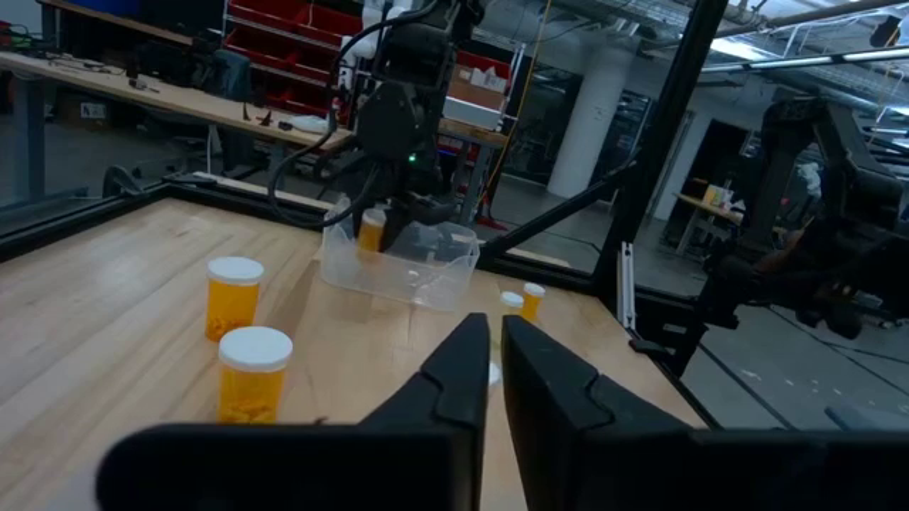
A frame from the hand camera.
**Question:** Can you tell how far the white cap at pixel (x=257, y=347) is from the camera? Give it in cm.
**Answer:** The white cap at pixel (x=257, y=347) sits about 29.3 centimeters away.

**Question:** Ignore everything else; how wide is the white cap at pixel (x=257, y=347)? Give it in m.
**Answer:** My estimate is 0.043 meters.

